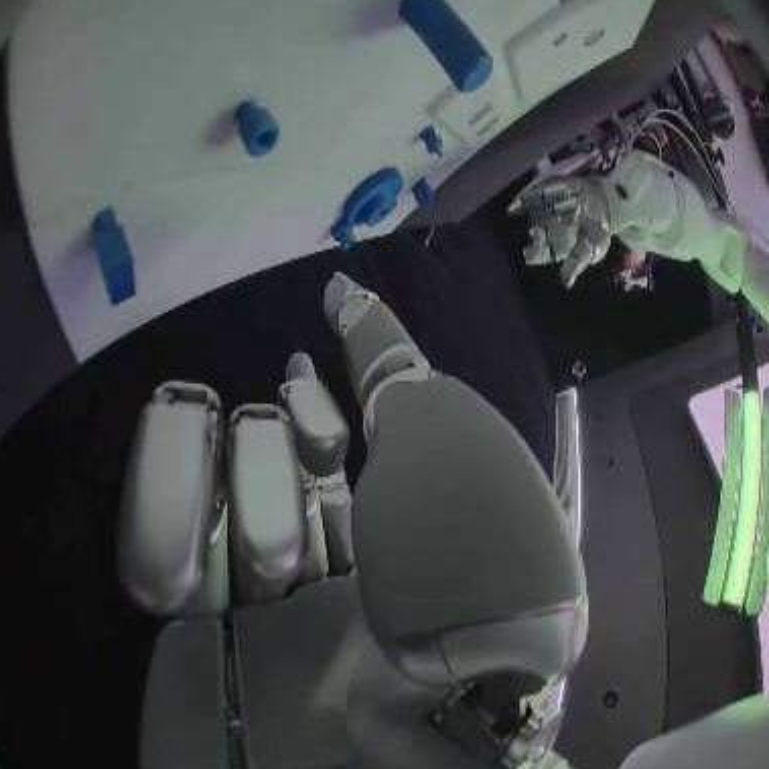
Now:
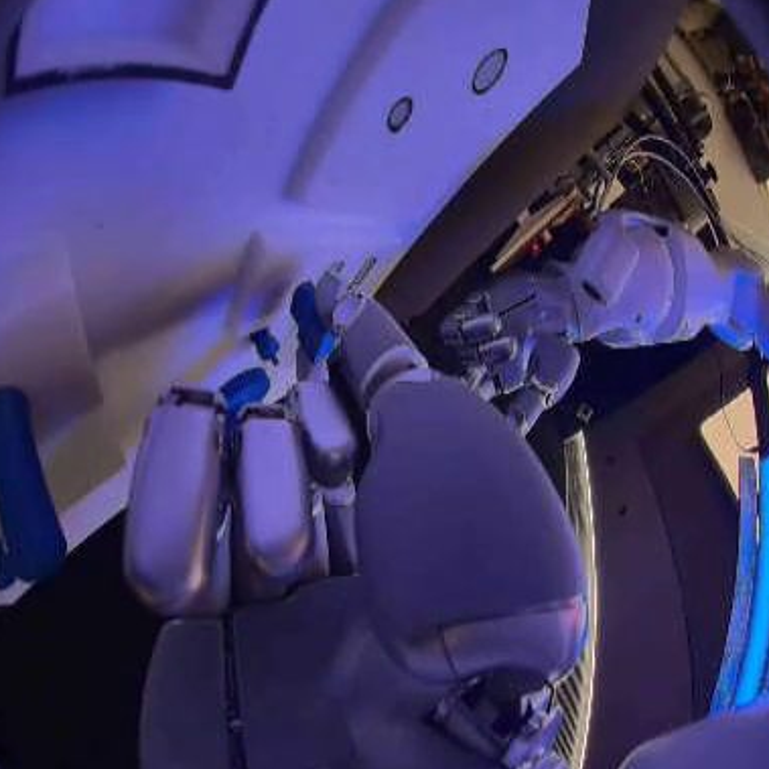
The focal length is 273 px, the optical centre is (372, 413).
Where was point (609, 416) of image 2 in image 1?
[601, 379]
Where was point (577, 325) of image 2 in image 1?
[610, 217]
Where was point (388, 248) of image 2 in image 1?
[500, 118]
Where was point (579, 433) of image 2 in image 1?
[572, 389]
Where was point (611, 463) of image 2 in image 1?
[601, 421]
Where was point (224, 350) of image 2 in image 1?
[412, 126]
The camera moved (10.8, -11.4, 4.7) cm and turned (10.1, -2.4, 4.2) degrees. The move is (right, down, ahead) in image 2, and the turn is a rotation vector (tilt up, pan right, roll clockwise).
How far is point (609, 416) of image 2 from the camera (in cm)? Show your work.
In image 1: (601, 379)
Lens distortion: too large to triangulate
Depth by eye ≈ 212.7 cm
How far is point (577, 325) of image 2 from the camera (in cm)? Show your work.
In image 1: (610, 217)
Lens distortion: too large to triangulate
Depth by eye ≈ 20.6 cm
